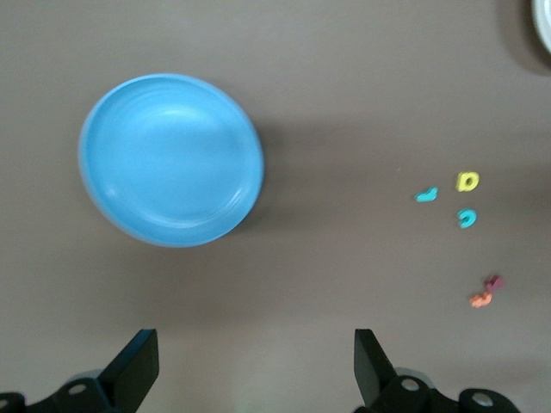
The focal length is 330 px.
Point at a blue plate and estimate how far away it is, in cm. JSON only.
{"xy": [170, 163], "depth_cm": 38.7}
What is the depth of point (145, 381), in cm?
13.6
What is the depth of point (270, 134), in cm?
39.1
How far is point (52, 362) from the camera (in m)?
0.479
